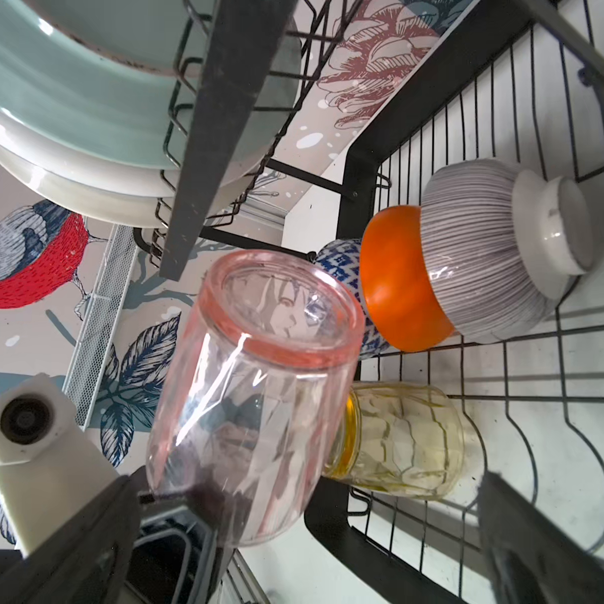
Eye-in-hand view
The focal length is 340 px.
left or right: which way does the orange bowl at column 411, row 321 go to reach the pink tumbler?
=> Left
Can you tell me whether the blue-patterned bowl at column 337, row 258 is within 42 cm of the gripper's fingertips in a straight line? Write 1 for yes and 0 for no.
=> 1
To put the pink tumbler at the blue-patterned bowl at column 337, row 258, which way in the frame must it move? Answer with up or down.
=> Up
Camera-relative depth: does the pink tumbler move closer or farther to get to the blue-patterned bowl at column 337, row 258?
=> Farther
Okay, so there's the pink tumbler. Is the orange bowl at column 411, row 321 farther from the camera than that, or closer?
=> Farther
